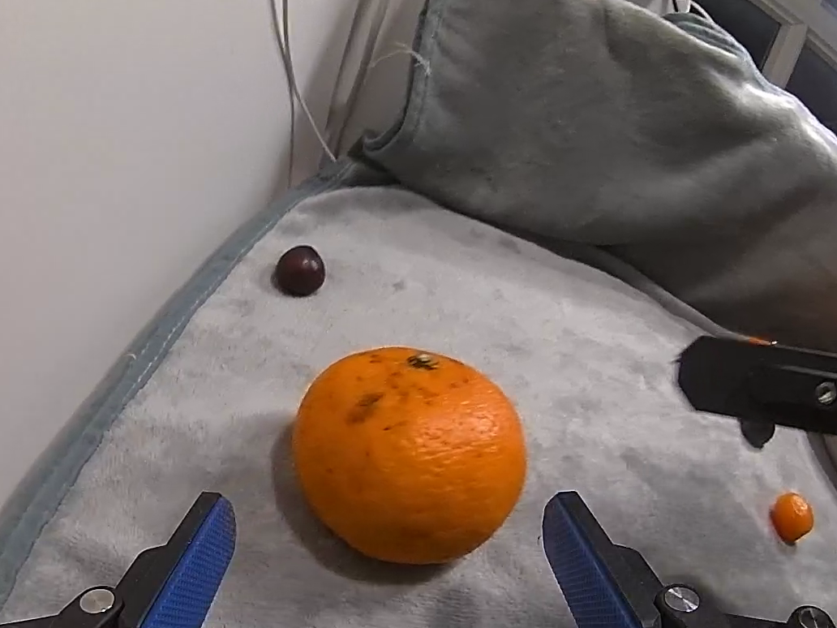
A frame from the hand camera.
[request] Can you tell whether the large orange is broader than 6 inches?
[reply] No
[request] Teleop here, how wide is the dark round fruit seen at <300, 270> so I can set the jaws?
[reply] The physical width of the dark round fruit seen at <300, 270> comes out to 0.9 inches.
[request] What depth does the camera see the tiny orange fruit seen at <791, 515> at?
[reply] In camera coordinates, the tiny orange fruit seen at <791, 515> has a depth of 7.9 inches.
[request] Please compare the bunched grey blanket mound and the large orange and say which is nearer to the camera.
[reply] Of the large orange and the bunched grey blanket mound, the one nearer the lens is the large orange.
